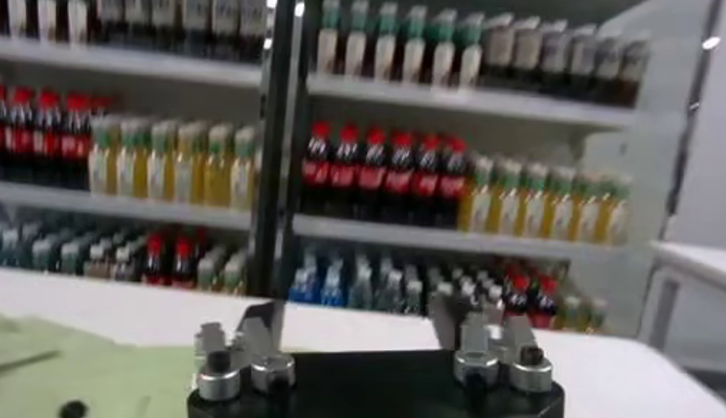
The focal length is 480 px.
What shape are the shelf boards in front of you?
Long, flat and straight
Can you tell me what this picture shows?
Shelves stocked with rows of bottled drinks stand behind a white table with a light green cloth on its left side, and part of a black and silver gripper is in the foreground.
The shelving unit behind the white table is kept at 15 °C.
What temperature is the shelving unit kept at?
The shelving unit is kept at 15 °C.
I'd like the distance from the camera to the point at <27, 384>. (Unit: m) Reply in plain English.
Along the camera's viewing axis, the point at <27, 384> is 0.3 m out.
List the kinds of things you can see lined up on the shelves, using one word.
Bottles
